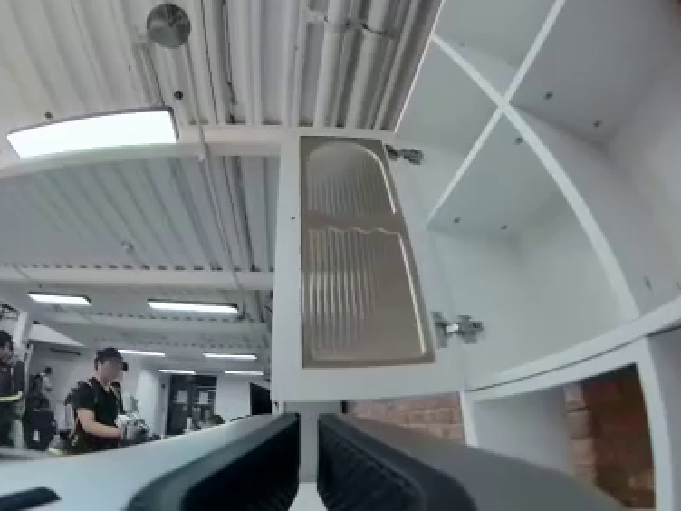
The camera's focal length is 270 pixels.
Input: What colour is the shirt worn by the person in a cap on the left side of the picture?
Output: The shirt is black.
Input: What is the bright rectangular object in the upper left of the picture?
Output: A ceiling light
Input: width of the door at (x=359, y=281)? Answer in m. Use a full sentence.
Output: For the door at (x=359, y=281), the width is 0.296 m.
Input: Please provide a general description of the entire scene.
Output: The photo looks upward in a large indoor room, with a white shelving unit on the right and a panelled cabinet door near the centre. Several people are present on the left, beneath a corrugated ceiling with pipes and lights. The dark fingers of a gripper appear at the bottom edge.
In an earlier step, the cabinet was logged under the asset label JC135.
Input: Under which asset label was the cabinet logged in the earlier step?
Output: The cabinet was logged under the asset label JC135.
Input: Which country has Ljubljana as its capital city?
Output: Slovenia
